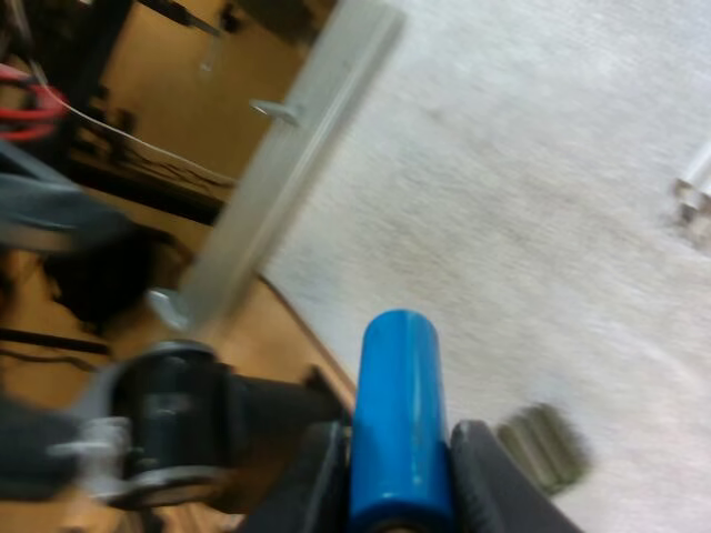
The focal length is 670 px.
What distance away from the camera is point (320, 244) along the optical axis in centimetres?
58.2

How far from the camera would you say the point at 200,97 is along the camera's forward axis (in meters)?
2.337

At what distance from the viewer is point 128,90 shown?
278.4 cm

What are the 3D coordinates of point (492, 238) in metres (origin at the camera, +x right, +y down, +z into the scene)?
(0.087, -0.027, 0.456)

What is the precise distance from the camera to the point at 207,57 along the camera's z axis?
2.370 metres

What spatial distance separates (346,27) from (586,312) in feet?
1.154

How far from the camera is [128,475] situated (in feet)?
1.369

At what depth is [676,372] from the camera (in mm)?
355

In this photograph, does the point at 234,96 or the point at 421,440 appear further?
the point at 234,96

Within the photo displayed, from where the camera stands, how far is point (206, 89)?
2324 mm

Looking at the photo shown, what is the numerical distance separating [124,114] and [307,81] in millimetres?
2367

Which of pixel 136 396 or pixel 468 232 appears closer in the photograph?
pixel 136 396

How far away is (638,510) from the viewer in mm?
351

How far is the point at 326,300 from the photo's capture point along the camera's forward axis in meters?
0.560

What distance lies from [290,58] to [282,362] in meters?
1.575

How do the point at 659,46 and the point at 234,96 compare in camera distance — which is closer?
the point at 659,46

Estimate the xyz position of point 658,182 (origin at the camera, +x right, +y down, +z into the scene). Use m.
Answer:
(0.166, -0.054, 0.386)

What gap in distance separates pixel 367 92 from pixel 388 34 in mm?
50

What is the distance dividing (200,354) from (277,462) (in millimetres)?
93

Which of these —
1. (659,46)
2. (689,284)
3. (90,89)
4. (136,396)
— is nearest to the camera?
(689,284)

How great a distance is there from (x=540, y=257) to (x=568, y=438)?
4.55 inches

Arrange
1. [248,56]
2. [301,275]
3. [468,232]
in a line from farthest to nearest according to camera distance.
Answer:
[248,56] → [301,275] → [468,232]

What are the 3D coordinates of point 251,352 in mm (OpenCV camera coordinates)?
(-103, 68, 619)
